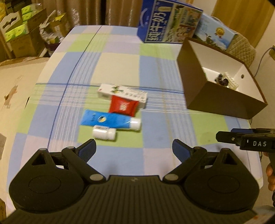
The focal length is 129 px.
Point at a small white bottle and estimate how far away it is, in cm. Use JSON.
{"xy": [103, 133], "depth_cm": 25.6}
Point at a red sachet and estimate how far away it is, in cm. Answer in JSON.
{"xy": [123, 106], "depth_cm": 30.2}
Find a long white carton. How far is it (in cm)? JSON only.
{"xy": [122, 95], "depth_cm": 31.8}
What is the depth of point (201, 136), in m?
0.311
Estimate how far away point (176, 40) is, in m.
0.548
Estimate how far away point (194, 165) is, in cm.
6.9
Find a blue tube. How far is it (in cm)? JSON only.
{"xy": [110, 121], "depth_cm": 28.7}
